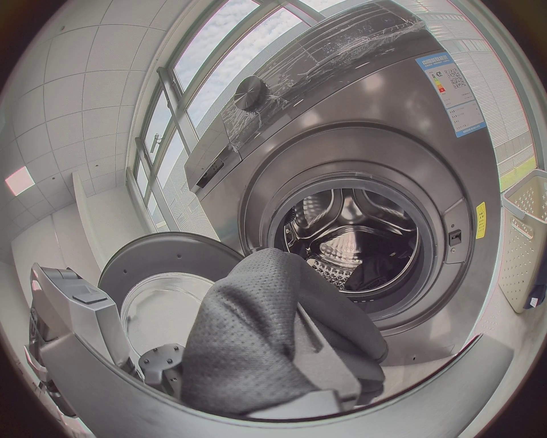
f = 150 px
Camera distance of the point at [274, 207] (meters)?
0.273 meters
Camera distance of the point at [320, 187] (meters)?
0.215 meters
Tell me the distance from the viewpoint to the point at [216, 227]. Use meters.
0.387 meters
How far back from the lens is the point at [143, 233] (meters)?
2.635 meters
